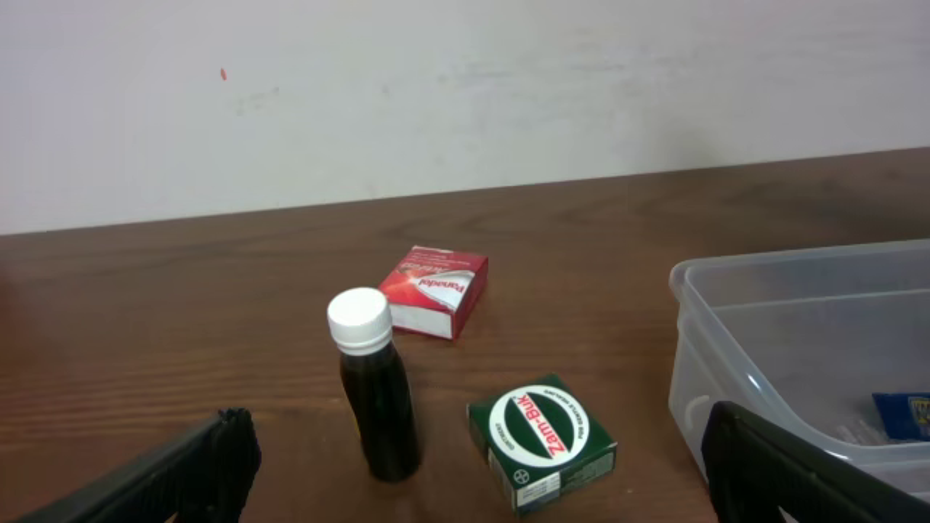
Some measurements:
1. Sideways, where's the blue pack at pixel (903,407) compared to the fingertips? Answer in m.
Probably 0.244m right.
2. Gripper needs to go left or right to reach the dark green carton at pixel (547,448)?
Right.
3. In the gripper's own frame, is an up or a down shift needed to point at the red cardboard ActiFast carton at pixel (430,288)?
The gripper should go down.
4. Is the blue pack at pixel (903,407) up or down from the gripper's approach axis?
Go down.
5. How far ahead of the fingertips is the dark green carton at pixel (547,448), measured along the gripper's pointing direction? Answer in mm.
Around 111mm forward.
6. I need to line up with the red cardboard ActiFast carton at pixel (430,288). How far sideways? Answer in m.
Just about 0.030m left.
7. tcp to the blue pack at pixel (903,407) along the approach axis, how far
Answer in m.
It's 0.130m.
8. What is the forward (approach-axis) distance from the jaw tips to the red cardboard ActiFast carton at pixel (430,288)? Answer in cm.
25.4cm or so.
